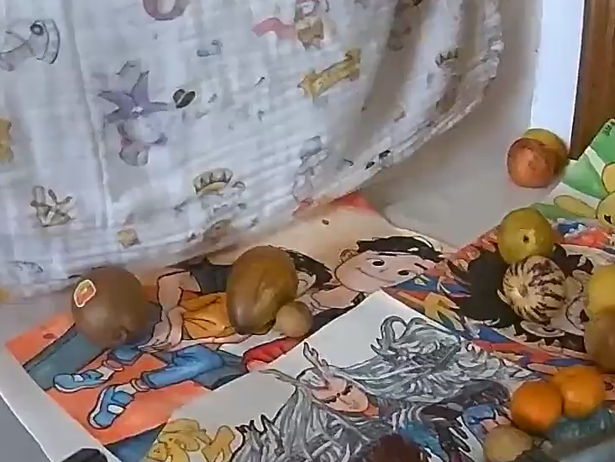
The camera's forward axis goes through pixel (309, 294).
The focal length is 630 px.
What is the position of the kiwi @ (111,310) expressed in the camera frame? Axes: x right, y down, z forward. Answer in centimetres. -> (-13.8, 0.4, 41.8)
